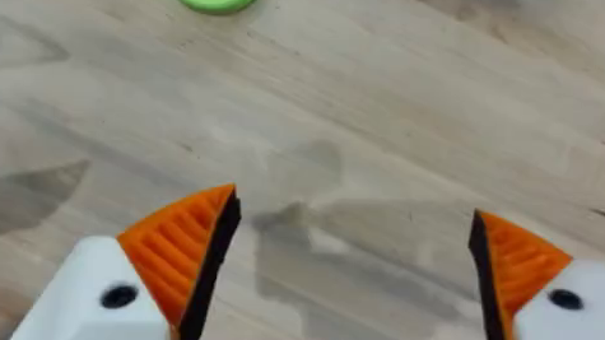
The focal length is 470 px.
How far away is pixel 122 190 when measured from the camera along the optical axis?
1.357 feet

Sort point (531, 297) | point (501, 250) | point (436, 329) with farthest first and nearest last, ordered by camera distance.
point (436, 329) → point (501, 250) → point (531, 297)

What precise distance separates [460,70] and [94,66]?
325mm

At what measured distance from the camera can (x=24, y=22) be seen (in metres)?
0.43

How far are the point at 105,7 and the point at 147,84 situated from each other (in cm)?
8.0

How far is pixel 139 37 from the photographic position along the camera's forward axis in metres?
0.42

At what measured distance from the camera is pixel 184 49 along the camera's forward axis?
0.42 metres

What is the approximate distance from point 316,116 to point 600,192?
0.27 metres

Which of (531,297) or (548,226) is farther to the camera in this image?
(548,226)

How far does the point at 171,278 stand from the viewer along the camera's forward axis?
6.31 inches

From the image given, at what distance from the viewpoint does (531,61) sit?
41.3cm

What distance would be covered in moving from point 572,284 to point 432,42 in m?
0.33

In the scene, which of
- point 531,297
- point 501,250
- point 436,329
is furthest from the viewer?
point 436,329

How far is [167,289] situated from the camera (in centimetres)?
15.6

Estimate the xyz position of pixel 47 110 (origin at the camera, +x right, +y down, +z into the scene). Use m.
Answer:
(-0.220, -0.052, 0.420)

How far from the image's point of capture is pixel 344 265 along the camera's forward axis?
404 millimetres

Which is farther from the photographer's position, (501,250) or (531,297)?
(501,250)

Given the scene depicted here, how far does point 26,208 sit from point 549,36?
0.49 metres

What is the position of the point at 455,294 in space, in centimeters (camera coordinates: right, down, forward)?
(13.4, 10.9, 40.0)

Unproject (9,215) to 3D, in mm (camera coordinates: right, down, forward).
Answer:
(-248, 39, 414)

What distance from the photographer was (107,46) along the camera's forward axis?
423 mm

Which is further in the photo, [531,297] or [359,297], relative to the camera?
[359,297]

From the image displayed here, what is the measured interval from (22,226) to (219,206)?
31.0 cm
